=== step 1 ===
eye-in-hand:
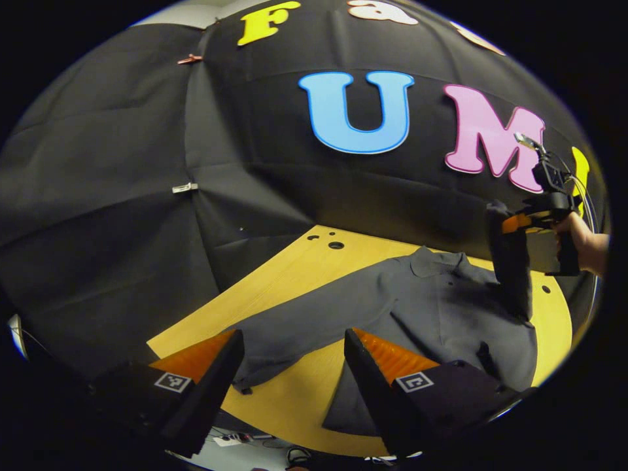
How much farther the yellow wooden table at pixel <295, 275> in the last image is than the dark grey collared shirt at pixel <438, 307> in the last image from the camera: 14.3 cm.
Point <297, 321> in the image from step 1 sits 38.0 cm from the camera.
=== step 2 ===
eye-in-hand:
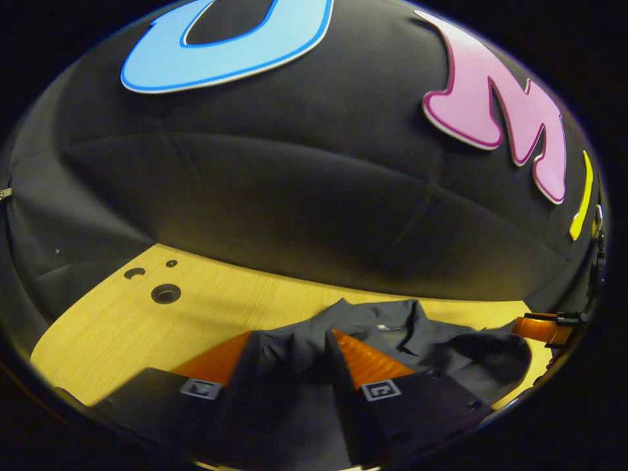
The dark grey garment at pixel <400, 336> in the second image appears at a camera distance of 27.0 cm.
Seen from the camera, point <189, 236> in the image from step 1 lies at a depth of 68.0 cm.
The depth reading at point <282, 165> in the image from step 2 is 22.0 cm.
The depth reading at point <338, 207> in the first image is 74.3 cm.
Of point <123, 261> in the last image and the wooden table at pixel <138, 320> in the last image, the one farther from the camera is point <123, 261> in the last image.
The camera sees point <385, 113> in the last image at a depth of 17.0 cm.
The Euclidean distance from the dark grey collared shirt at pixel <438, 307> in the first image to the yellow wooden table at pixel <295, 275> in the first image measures 37.4 cm.
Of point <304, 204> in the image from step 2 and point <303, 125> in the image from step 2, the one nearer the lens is point <303, 125> in the image from step 2.
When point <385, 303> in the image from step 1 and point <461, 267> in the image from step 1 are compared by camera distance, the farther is point <461, 267> in the image from step 1.
